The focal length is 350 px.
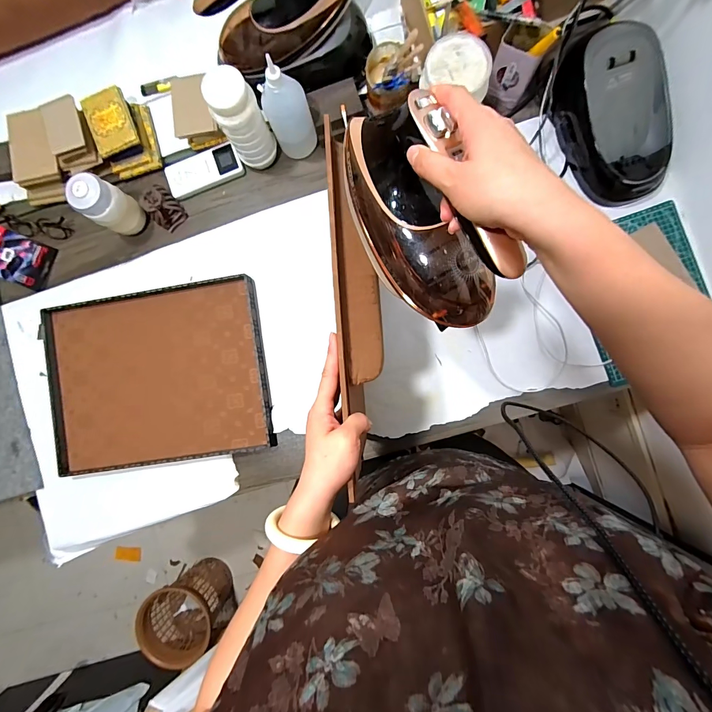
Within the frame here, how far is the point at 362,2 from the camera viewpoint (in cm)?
72.3

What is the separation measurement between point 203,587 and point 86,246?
1213mm

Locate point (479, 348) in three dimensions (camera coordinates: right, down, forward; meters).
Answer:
(0.241, -0.014, 0.678)

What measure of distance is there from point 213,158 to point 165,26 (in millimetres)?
320

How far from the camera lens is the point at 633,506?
1125 millimetres

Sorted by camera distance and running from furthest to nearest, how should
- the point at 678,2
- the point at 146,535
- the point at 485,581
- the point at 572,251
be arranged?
the point at 146,535
the point at 678,2
the point at 572,251
the point at 485,581

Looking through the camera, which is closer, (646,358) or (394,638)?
(394,638)

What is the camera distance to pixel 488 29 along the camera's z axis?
593mm

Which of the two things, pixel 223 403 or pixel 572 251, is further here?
pixel 223 403

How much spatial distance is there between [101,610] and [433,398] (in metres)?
1.81

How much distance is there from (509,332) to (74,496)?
0.98 meters

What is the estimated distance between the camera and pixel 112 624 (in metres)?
1.49

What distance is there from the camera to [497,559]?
21.0 cm

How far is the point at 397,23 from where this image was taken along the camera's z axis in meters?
0.71

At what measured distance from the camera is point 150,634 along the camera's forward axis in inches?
47.94

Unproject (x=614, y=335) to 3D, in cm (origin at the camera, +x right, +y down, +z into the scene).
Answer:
(19.4, -1.5, 26.2)

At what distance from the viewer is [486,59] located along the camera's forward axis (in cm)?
56.0

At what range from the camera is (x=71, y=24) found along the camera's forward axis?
0.76m

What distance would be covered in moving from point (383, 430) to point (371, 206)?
445mm

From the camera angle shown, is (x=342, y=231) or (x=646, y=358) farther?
(x=342, y=231)

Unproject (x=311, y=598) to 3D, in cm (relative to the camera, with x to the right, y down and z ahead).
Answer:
(-2.9, 15.8, 22.7)

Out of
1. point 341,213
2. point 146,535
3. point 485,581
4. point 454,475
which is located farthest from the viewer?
point 146,535

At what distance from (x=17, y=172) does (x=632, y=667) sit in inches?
44.35
